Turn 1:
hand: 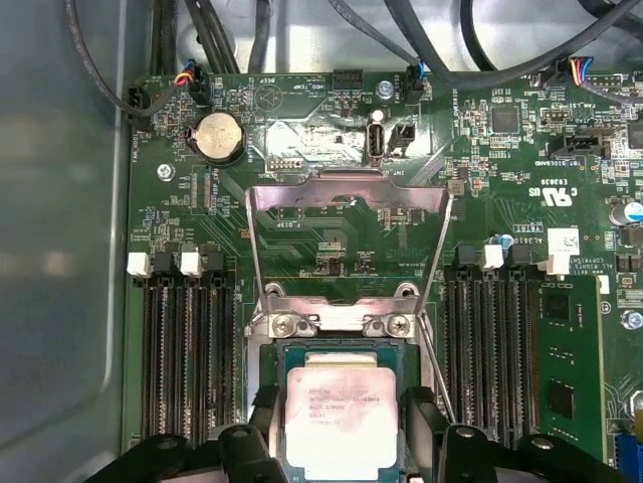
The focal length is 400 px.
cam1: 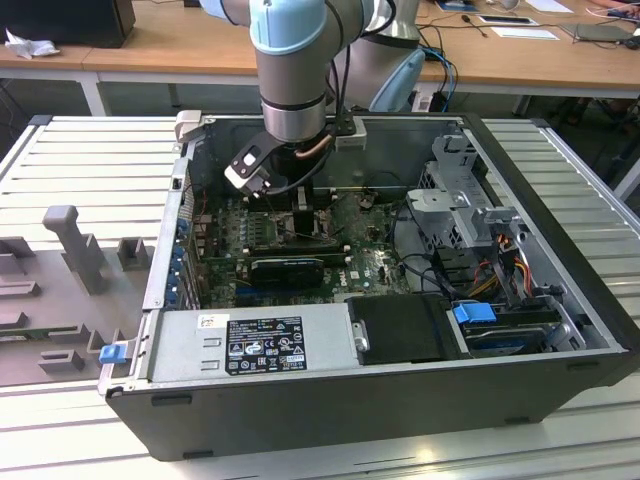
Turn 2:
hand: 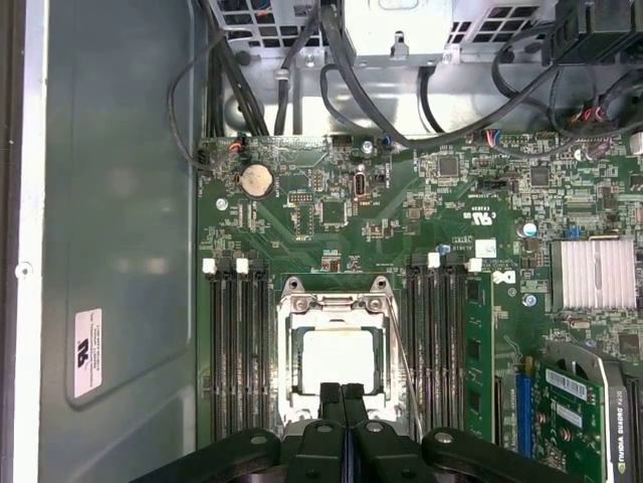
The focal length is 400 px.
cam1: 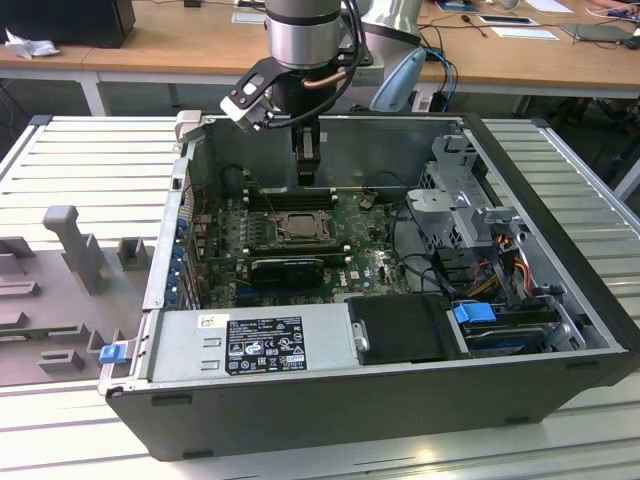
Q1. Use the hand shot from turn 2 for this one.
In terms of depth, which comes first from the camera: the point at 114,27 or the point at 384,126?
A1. the point at 114,27

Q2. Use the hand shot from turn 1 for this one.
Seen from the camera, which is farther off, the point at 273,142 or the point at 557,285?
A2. the point at 273,142

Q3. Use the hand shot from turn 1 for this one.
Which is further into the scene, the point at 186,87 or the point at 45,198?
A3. the point at 186,87

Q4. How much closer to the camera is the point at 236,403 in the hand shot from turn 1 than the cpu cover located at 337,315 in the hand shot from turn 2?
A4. 8.4 cm

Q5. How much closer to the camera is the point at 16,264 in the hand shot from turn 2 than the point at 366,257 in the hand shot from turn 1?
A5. 5.8 cm

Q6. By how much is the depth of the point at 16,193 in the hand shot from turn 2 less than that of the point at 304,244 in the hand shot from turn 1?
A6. 5.8 cm

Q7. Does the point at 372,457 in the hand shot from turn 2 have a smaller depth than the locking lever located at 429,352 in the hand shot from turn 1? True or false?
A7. true

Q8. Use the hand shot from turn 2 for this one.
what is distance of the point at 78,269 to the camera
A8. approximately 14.1 cm

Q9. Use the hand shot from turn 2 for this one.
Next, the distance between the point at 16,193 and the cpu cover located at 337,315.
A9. approximately 17.6 cm

